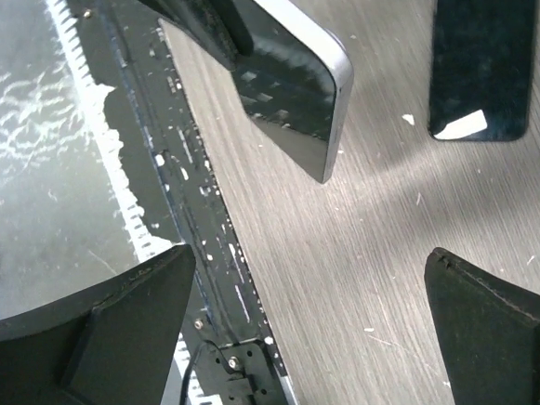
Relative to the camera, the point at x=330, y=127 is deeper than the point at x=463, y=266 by 38 millimeters.
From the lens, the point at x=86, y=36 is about 459 millimeters away.
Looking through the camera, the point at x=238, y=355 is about 405 millimeters away.
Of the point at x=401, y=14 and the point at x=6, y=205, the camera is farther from the point at x=6, y=205.
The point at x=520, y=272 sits 288 millimeters from the camera.
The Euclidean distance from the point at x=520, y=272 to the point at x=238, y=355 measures 270 millimeters.
